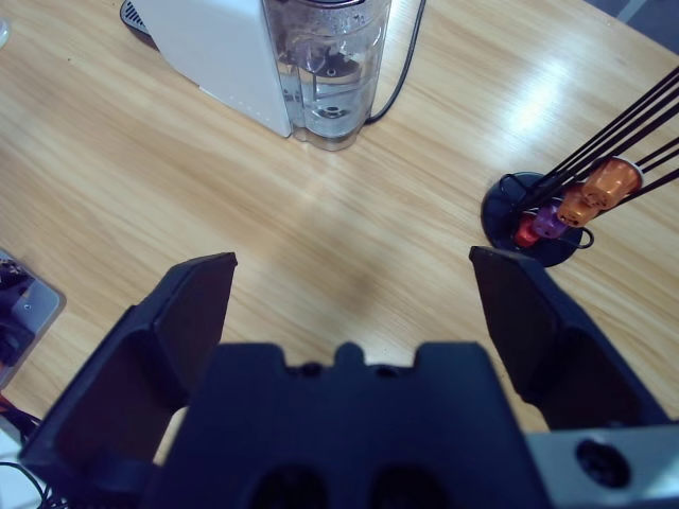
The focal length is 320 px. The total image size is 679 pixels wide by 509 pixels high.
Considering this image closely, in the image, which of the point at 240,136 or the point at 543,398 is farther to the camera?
the point at 240,136

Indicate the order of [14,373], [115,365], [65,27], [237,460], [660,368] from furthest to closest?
[65,27] → [660,368] → [14,373] → [115,365] → [237,460]

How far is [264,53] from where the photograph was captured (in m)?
0.252

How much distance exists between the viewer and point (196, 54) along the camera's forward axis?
31.1cm

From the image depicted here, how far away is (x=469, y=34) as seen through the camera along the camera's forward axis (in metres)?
0.406

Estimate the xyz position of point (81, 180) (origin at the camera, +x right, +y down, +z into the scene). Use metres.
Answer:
(-0.295, -0.098, 0.343)

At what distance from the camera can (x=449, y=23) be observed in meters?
0.408

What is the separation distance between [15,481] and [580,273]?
0.597 meters

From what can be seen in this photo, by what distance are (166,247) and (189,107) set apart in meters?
0.171

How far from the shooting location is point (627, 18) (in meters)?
1.181

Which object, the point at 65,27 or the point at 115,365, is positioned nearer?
the point at 115,365

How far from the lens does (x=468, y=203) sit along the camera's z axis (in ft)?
1.169

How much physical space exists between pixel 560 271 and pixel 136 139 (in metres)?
0.497

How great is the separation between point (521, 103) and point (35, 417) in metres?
0.627

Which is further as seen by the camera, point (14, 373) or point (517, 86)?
point (517, 86)

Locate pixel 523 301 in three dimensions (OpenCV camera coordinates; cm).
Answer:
(4.8, 0.9, 8.7)

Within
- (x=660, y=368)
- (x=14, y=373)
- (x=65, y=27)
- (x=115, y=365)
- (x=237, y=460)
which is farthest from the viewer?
(x=65, y=27)

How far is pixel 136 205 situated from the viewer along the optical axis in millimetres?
339

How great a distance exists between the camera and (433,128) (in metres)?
0.375

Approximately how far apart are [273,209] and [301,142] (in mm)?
88

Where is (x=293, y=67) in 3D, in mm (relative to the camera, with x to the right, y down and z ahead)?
(-45, -167, 259)

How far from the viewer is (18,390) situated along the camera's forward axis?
294 millimetres

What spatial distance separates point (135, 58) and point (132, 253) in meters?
0.249
